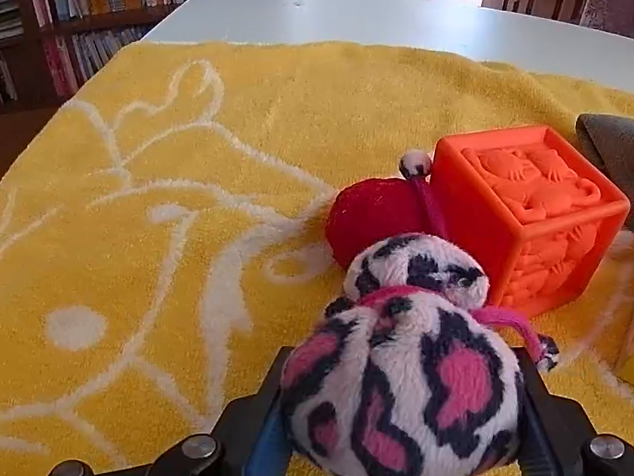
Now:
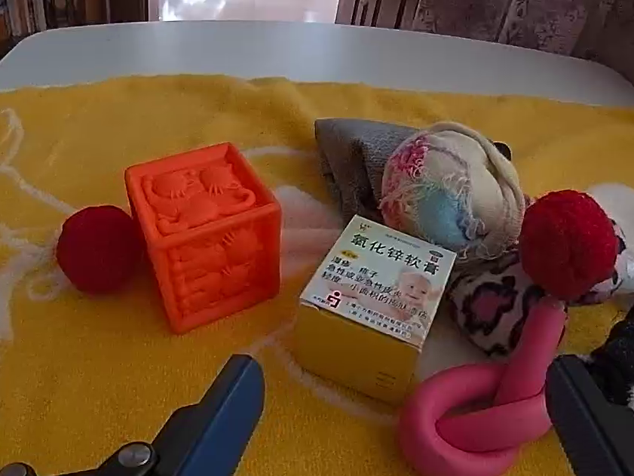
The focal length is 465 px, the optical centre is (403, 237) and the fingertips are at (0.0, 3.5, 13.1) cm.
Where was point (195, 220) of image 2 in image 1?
[550, 208]
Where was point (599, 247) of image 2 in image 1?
out of view
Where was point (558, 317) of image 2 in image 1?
out of view
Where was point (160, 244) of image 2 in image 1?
[522, 234]
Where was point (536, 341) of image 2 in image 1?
out of view
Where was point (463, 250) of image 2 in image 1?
out of view
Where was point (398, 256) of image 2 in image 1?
out of view
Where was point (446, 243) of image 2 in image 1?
out of view
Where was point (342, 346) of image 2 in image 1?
out of view
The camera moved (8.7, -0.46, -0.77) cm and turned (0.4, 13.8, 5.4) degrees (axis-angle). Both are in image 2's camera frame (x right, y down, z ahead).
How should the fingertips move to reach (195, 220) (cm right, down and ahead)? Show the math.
Same point in image 1: (550, 208)
Lens distortion: too large to triangulate
Depth by eye ≈ 15.7 cm
Right of the camera ≈ -7.6 cm
Down from the camera ≈ -0.6 cm
Offset = (right, down, depth) - fingertips = (-7.6, -0.6, 15.7) - (0.0, 3.5, 13.1) = (-7.6, -4.1, 2.6) cm
Is that point where the fingertips would close? no
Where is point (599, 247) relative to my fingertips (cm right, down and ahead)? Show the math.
Same point in image 1: out of view, so can't triangulate
Depth by eye ≈ 15.7 cm
Right of the camera ≈ 7.1 cm
Down from the camera ≈ 0.4 cm
Offset = (right, down, depth) - fingertips = (7.1, 0.4, 15.7) - (0.0, 3.5, 13.1) = (7.1, -3.1, 2.6) cm
Is that point where the fingertips would close? no
